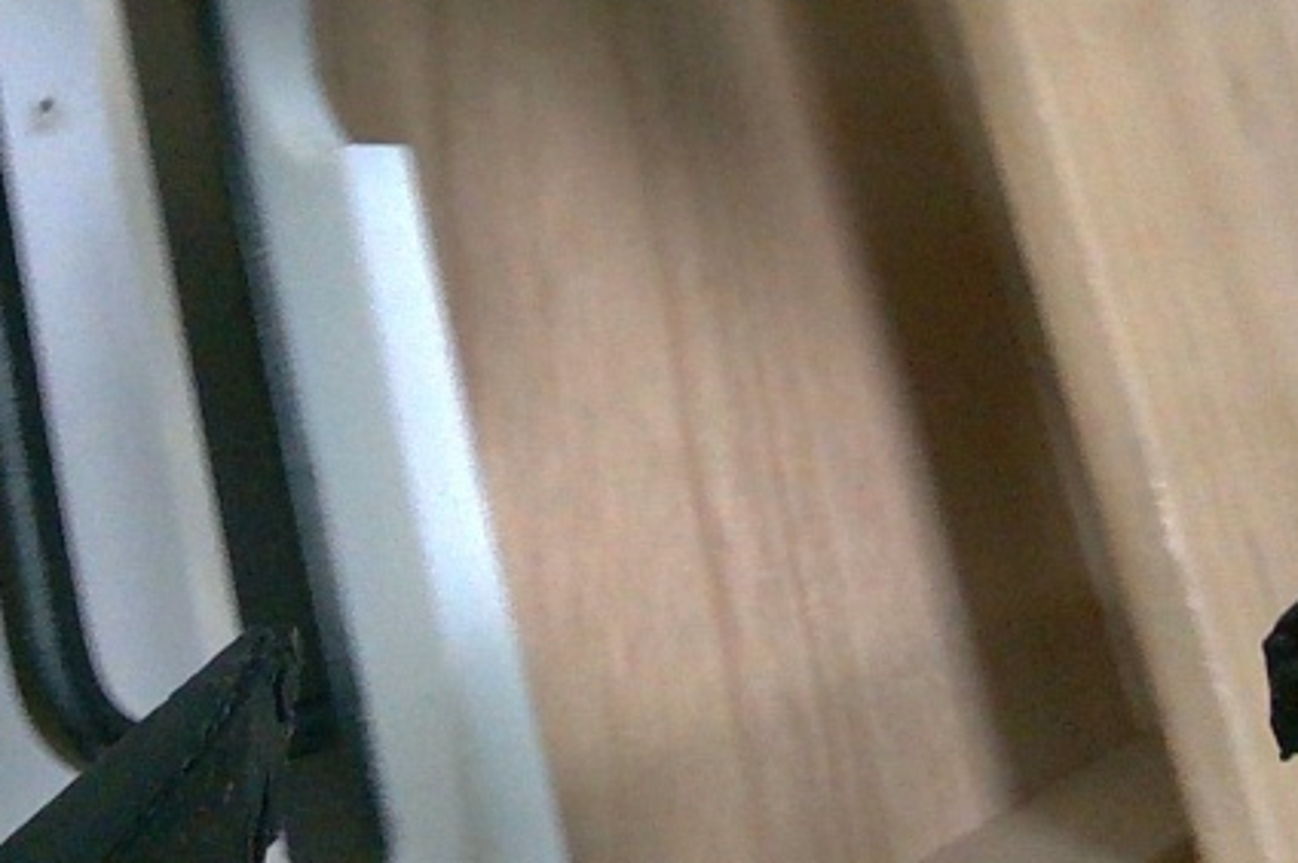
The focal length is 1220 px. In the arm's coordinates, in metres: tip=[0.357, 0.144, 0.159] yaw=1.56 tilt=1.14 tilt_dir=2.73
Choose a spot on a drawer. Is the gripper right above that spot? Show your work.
Drawer: pixel (867, 163)
Spot straight below the gripper: (418, 712)
Gap right in the picture: about 0.144 m
Gap up in the picture: about 0.164 m
Picture right, in the arm's axes = (cos(yaw), sin(yaw)) = (cos(1.56), sin(1.56)) = (0.011, 1.000)
Picture up, in the arm's axes = (-sin(yaw), cos(yaw)) = (-1.000, 0.011)
Move = gap right * picture right + gap up * picture up = 0.144 * (0.011, 1.000) + 0.164 * (-1.000, 0.011) = (-0.162, 0.146) m
Goal = tip + move = (0.357, 0.144) + (-0.162, 0.146) = (0.195, 0.290) m
Length of the move = sqrt((-0.162)^2 + 0.146^2) = 0.218 m
Lined up (within 0.02 m)? 0.218 >= 0.02, so no
